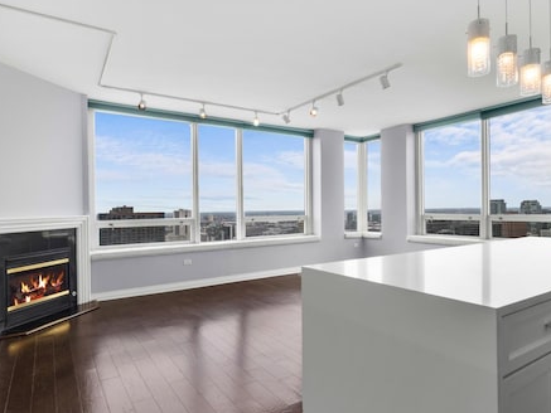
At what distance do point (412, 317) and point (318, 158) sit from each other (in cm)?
594

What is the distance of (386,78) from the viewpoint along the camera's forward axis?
3.72 meters

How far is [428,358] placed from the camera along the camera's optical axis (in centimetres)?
114

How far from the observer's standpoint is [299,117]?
6.10 meters

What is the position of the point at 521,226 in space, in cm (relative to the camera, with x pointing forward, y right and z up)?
(503, 364, -29)

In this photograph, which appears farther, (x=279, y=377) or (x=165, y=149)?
(x=165, y=149)

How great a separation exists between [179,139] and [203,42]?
8.78ft

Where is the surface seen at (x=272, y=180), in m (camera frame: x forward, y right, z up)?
(6.73, -0.02, 0.47)

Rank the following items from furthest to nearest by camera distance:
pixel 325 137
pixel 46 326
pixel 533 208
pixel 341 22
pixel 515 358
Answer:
pixel 325 137
pixel 533 208
pixel 46 326
pixel 341 22
pixel 515 358

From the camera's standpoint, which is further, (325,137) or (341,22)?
(325,137)

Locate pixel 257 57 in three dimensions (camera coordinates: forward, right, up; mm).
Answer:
(3672, -157, 1476)

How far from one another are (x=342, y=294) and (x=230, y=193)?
4.96 metres

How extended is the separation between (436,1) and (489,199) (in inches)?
154

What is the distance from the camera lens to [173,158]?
5.82 m

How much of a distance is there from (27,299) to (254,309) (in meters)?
2.44

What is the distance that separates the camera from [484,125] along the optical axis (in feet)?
18.0

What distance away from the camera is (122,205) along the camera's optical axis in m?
5.42

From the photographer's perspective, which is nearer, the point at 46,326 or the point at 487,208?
the point at 46,326

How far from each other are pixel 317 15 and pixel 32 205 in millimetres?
3630

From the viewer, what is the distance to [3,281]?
3.81 meters

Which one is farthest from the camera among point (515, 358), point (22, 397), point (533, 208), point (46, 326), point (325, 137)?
point (325, 137)

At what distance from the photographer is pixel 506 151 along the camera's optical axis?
5.21 metres

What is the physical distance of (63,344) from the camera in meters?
3.36
